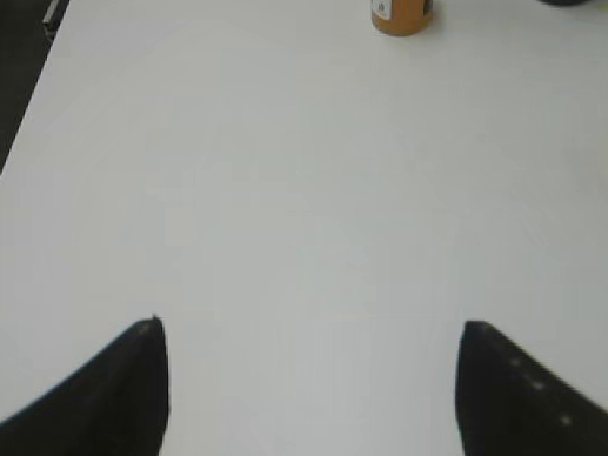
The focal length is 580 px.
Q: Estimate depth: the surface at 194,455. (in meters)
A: 0.31 m
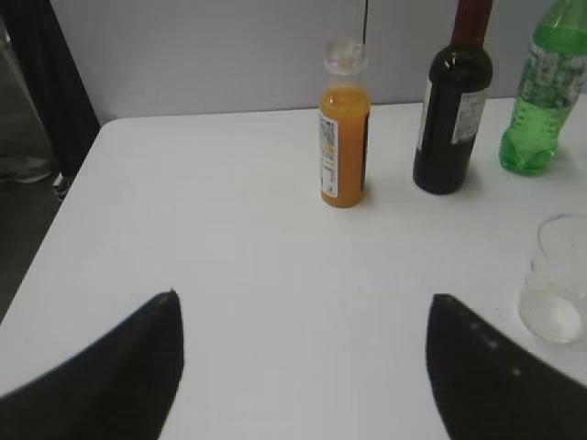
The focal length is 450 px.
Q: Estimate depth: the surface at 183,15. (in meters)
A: 0.58 m
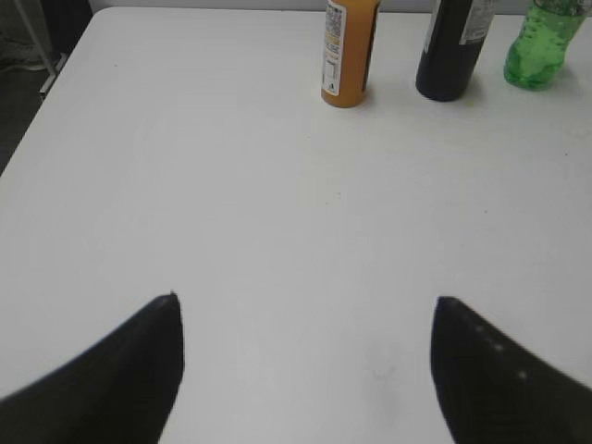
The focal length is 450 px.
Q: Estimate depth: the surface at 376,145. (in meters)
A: 0.45 m
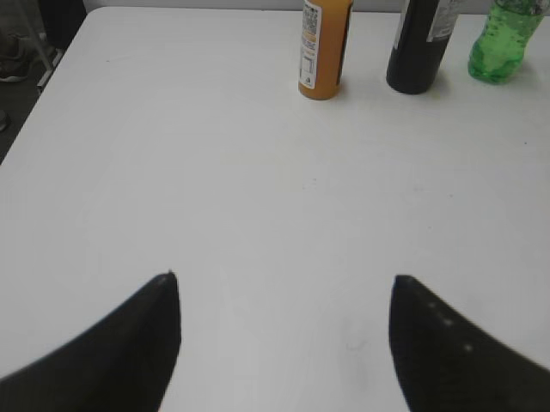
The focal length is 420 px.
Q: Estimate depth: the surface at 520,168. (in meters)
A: 0.42 m
